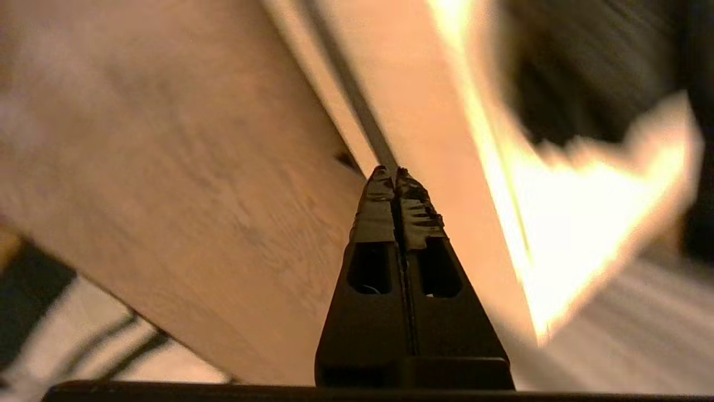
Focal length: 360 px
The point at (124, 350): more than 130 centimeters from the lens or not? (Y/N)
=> N
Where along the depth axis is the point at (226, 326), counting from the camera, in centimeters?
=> 68.5 centimeters
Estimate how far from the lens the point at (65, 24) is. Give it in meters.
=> 0.453 meters
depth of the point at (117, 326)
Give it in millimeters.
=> 586 millimeters
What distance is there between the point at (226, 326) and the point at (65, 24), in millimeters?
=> 535 millimeters
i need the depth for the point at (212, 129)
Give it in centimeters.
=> 57.0 centimeters
